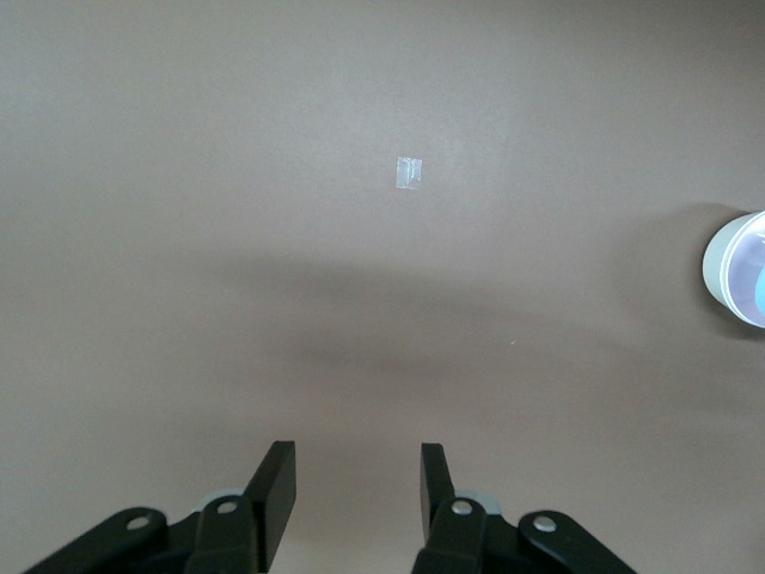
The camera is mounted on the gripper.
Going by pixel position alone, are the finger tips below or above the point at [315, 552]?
above
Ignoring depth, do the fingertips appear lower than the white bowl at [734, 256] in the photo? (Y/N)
Y
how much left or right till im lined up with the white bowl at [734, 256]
right: 13.5 inches
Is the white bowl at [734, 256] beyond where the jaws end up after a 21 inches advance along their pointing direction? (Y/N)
N
